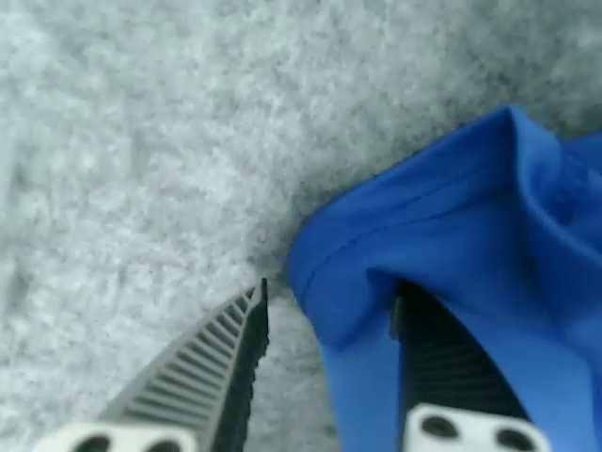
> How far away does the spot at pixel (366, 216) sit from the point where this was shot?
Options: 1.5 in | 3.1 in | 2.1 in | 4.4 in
4.4 in
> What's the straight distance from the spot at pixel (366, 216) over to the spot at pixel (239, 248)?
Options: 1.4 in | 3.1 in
1.4 in
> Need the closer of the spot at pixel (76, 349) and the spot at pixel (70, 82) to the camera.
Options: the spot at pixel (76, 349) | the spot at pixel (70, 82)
the spot at pixel (70, 82)
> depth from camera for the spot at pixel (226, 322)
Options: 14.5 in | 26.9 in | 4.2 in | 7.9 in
4.2 in
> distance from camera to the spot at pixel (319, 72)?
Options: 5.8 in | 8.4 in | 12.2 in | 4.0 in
4.0 in
